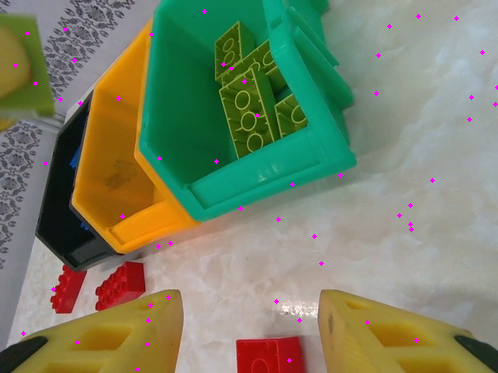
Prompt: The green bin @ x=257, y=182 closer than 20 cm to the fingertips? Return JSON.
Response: {"result": true}

